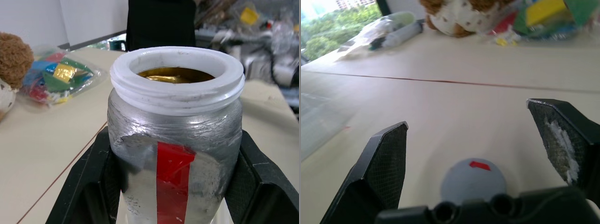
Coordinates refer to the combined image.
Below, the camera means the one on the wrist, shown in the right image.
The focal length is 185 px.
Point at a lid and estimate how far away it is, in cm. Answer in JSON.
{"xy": [473, 179], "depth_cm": 11.5}
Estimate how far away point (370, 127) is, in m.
0.22
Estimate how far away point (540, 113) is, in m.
0.09
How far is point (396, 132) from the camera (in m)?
0.09
